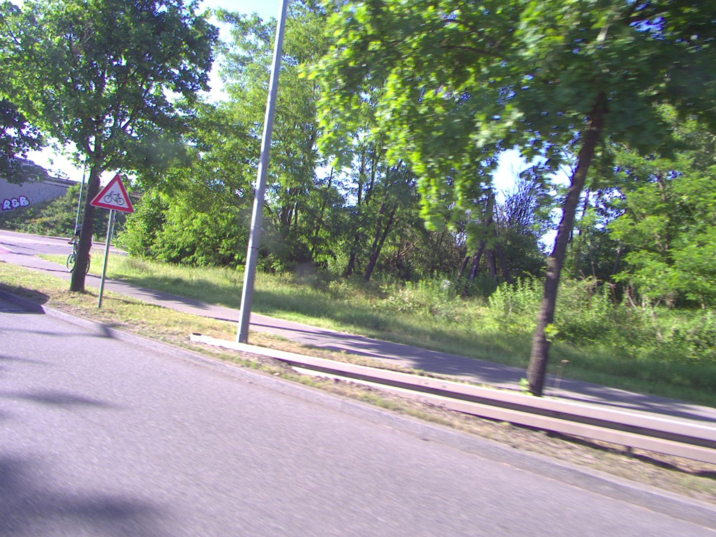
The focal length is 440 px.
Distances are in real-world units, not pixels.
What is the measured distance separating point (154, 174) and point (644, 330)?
475 inches

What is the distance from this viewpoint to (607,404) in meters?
6.49

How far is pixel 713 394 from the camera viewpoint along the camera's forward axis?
25.6ft

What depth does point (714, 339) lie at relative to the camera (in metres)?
11.6

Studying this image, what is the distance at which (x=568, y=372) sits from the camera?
28.2ft

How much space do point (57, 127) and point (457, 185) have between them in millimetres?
9148

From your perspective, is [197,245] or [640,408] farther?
[197,245]

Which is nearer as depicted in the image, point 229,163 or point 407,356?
point 407,356

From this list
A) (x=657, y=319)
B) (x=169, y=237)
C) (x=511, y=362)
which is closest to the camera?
(x=511, y=362)

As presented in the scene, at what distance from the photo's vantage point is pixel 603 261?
21.1 meters

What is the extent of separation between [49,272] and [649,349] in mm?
19899

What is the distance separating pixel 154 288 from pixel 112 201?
6485 mm

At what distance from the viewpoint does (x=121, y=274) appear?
19002 mm

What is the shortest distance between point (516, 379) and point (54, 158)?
1139cm

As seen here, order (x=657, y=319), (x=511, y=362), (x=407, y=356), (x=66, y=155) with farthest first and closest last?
1. (x=657, y=319)
2. (x=66, y=155)
3. (x=511, y=362)
4. (x=407, y=356)

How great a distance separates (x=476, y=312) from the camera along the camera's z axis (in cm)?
1483

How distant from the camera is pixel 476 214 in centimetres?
749

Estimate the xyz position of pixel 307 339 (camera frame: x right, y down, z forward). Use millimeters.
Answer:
(-1046, 1421, 9080)

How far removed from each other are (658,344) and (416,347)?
6790 millimetres

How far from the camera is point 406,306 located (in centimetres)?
1553

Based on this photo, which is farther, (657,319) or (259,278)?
(259,278)

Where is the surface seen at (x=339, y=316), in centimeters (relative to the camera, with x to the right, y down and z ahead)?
(-52, 131, 1245)

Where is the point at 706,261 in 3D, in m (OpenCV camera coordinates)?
(8.70, -0.16, 11.05)
